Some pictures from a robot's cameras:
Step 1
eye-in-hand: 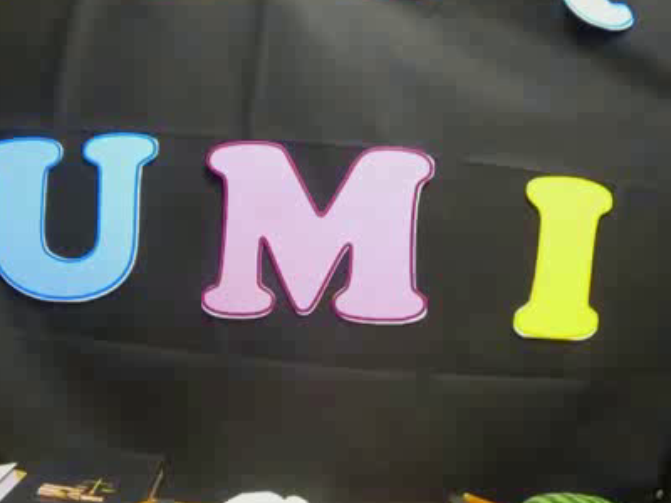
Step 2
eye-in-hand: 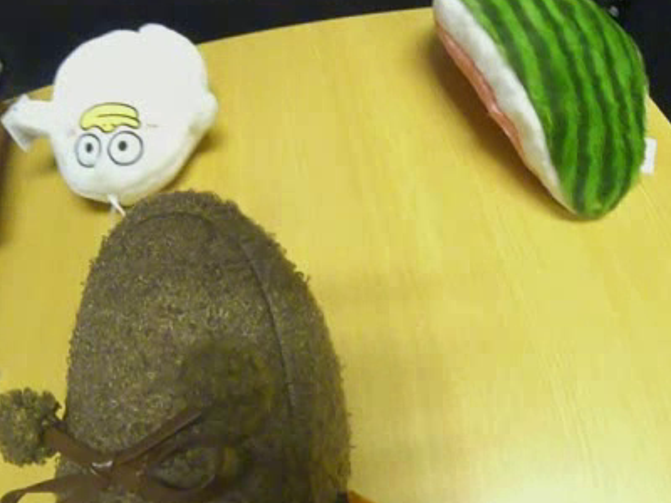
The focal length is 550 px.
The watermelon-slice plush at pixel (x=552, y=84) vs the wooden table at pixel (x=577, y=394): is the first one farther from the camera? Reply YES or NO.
YES
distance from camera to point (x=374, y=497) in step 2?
Its depth is about 30.7 centimeters.
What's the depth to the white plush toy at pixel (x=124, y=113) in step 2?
I'd say 42.6 centimeters.
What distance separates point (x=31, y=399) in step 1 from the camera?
Point (x=31, y=399) in step 1 sits about 85.0 centimeters away.
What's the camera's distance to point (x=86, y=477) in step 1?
Roughly 59.6 centimeters.
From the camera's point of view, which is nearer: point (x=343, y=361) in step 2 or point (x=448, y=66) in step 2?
It's point (x=343, y=361) in step 2.
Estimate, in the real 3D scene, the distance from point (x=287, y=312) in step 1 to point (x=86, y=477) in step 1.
About 41.7 centimeters.
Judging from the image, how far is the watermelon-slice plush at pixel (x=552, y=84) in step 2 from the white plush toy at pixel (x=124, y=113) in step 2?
About 34.4 centimeters apart.
